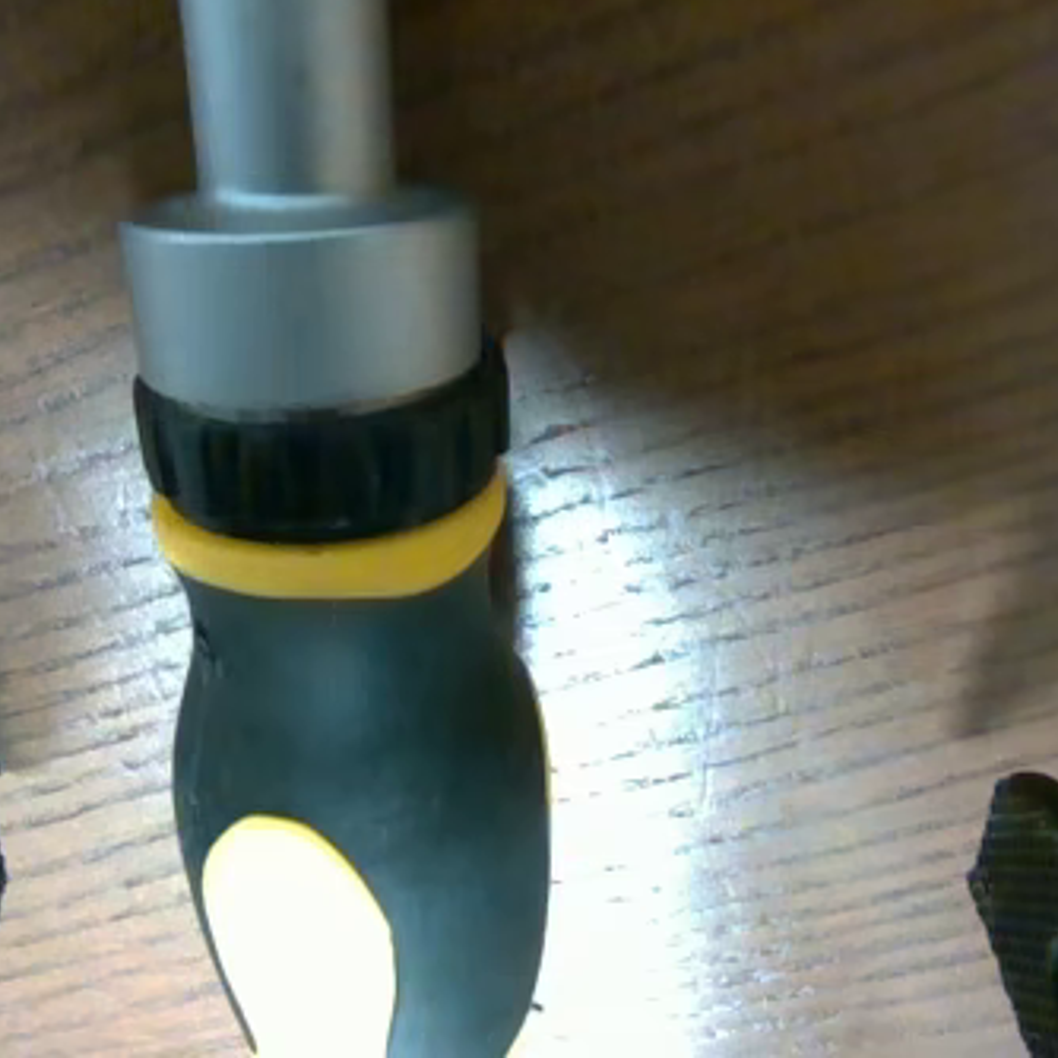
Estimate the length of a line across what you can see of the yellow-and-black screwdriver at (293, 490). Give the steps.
True span ≈ 2.2 cm
Edges: (155, 504), (498, 470)
Apparent span = √((498 - 155)² + (504 - 470)²) = 345 px
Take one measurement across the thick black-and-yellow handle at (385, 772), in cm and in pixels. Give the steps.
True span ≈ 2.6 cm
Edges: (174, 789), (544, 761)
Apparent span = √((544 - 174)² + (789 - 761)²) = 371 px
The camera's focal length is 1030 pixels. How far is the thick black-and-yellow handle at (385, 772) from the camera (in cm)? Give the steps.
Distance from the camera = focal length · true span / apparent span = 1030 · 2.6 / 371 = 7.2 cm
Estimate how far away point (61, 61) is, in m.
0.069
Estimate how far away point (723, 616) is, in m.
0.094
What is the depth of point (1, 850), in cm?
10.7
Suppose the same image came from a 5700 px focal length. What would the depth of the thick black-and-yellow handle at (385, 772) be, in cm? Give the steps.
Distance from the camera = focal length · true span / apparent span = 5700 · 2.6 / 371 = 39.9 cm
